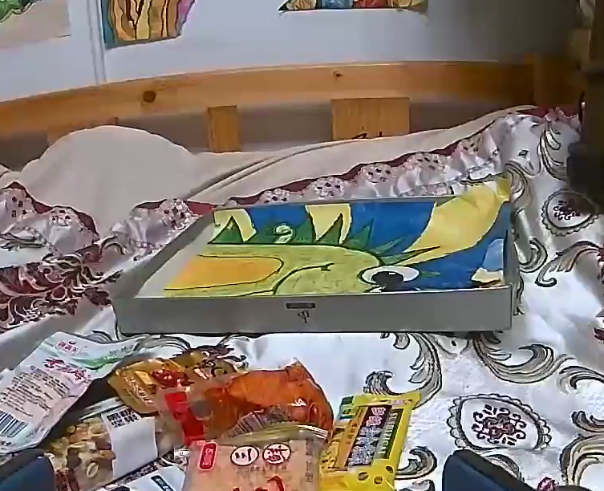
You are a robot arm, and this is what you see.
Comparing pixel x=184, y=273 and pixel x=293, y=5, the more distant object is pixel x=293, y=5.
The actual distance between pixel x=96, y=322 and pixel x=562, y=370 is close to 0.413 m.
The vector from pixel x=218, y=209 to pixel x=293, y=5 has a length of 0.385 m.
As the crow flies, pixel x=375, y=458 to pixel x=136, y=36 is 0.801 m.
